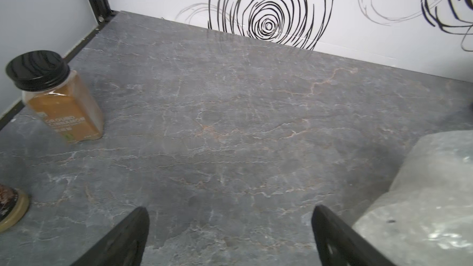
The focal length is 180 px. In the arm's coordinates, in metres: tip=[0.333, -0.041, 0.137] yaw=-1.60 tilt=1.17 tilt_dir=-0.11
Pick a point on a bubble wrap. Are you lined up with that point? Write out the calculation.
Bubble wrap: pixel (432, 200)
Going straight down, the gripper lands at: (206, 244)
Offset right in the image ≈ 0.212 m
Offset up in the image ≈ 0.029 m
Image right, in the arm's axes = (cos(yaw), sin(yaw)) = (cos(-1.60), sin(-1.60)) = (-0.029, -1.000)
Image up, in the arm's axes = (-sin(yaw), cos(yaw)) = (1.000, -0.029)
Move = offset right * image right + offset up * image up = 0.212 * (-0.029, -1.000) + 0.029 * (1.000, -0.029) = (0.023, -0.213) m
Goal = tip + move = (0.333, -0.041) + (0.023, -0.213) = (0.356, -0.254) m
Distance to move = sqrt(0.023^2 + (-0.213)^2) = 0.214 m
Lined up (within 0.02 m)? 0.214 >= 0.02, so no
